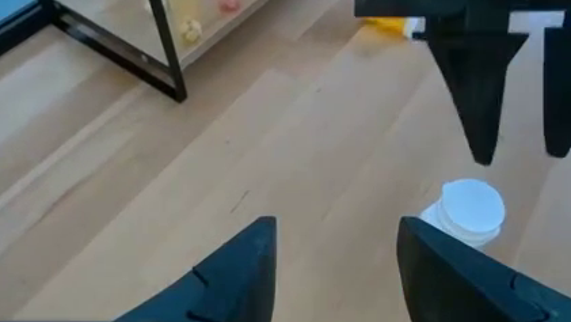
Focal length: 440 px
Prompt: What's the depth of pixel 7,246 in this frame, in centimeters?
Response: 34.4 centimeters

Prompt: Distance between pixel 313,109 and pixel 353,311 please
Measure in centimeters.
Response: 19.6 centimeters

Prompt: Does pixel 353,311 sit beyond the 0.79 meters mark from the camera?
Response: no

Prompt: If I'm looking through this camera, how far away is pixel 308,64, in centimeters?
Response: 46.3 centimeters

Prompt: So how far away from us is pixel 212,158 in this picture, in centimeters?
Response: 39.5 centimeters

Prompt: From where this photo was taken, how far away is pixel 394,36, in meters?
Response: 0.493 meters

